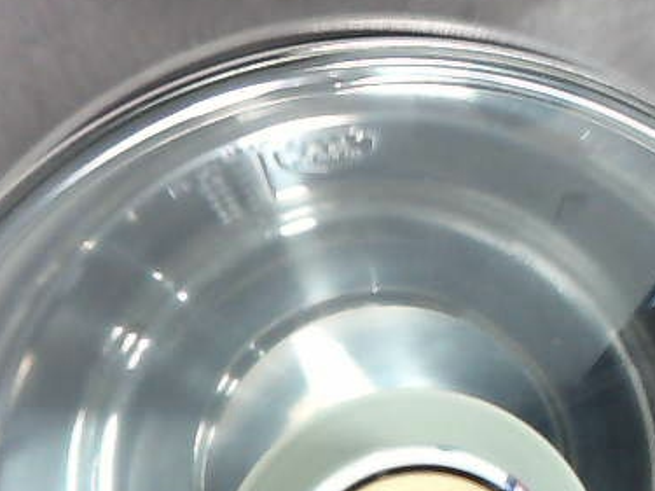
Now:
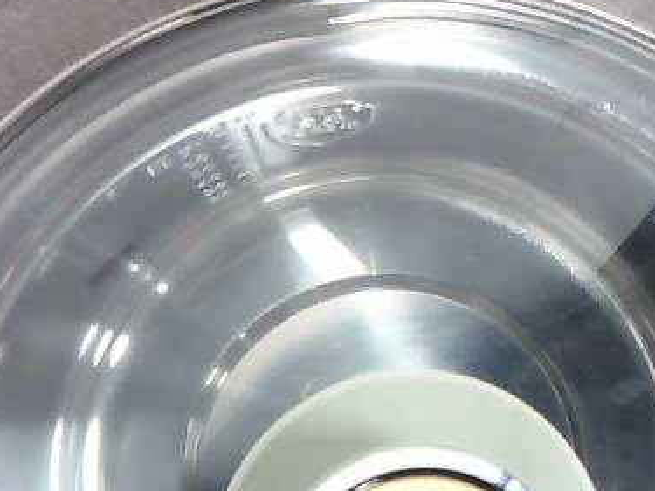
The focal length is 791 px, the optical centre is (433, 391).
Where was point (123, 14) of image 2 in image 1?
[143, 52]
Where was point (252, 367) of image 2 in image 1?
[261, 377]
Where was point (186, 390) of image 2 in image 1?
[198, 396]
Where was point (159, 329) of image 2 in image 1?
[175, 338]
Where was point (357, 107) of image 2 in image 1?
[359, 138]
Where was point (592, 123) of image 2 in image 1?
[573, 150]
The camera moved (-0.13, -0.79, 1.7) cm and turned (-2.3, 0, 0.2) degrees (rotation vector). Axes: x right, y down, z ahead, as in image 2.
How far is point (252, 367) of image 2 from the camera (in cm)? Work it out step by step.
In image 1: (261, 377)
Lens distortion: small
Without the rotation = (261, 377) rotated by (2.3, 0, -0.2) degrees = (261, 346)
Shift in y = 346 - 367 = -21 px
Pixels from centre = 346 - 391 = -45 px
Depth = (focal length * move down - pixels from centre * move ahead) / shift = (791 * (-0.79) - (-45) * 1.7) / (-21) = (-624.89 - (-76.5)) / (-21) = -548.39 / (-21) = 26.1 cm
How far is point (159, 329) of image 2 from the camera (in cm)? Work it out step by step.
In image 1: (175, 338)
Lens distortion: small
Without the rotation = (175, 338) rotated by (2.3, 0, -0.2) degrees = (174, 307)
Shift in y = 307 - 329 = -22 px
Pixels from centre = 307 - 391 = -84 px
Depth = (focal length * move down - pixels from centre * move ahead) / shift = (791 * (-0.79) - (-84) * 1.7) / (-22) = (-624.89 - (-142.8)) / (-22) = -482.09 / (-22) = 21.9 cm
